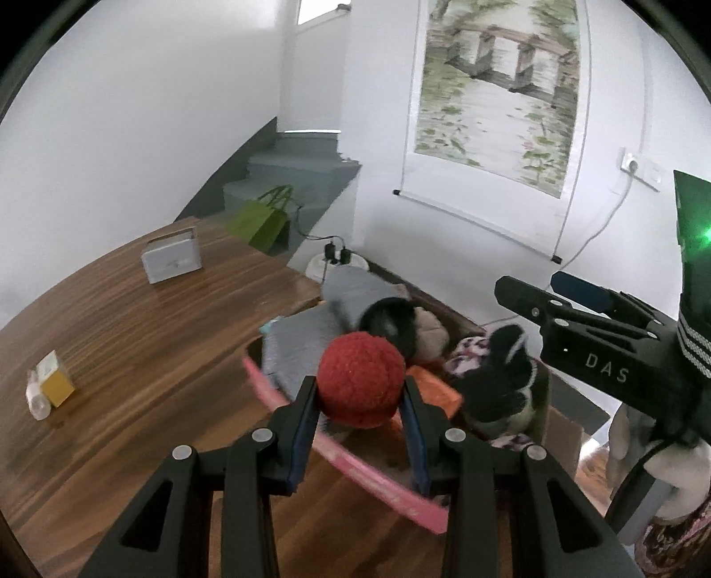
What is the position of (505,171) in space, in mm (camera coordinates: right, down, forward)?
(536, -519, 806)

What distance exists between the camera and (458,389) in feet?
0.659

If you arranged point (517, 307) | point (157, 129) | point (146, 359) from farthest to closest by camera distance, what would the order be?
point (157, 129) > point (146, 359) > point (517, 307)

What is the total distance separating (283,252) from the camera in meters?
1.273

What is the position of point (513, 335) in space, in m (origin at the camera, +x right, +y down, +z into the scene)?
(0.116, 0.017, 0.184)

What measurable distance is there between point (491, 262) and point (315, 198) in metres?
0.914

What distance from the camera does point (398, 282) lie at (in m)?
1.432

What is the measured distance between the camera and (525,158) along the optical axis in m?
0.725

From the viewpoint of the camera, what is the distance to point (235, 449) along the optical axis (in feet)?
0.225

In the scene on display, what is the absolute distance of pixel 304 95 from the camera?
137.1 centimetres

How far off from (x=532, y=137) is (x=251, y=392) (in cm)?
107.3

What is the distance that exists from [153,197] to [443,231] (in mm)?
1750

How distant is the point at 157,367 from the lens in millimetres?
256

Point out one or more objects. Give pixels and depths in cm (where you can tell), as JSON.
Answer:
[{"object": "grey tin", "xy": [171, 261], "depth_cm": 38.6}, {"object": "red fuzzy ball", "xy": [361, 385], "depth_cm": 9.9}, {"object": "wooden table", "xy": [133, 333], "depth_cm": 29.1}, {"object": "pink bin", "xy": [378, 487], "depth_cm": 16.1}, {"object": "white tube", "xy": [37, 402]}]

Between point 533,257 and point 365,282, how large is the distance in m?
0.941

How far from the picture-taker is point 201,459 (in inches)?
2.61

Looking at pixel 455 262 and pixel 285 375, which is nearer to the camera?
pixel 285 375

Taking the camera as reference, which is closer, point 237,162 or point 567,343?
point 567,343
